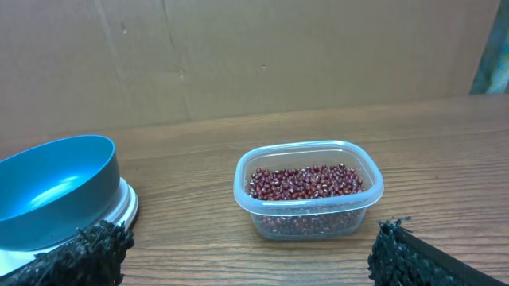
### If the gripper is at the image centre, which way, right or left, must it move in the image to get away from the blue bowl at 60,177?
right

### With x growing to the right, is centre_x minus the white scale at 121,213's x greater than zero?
yes

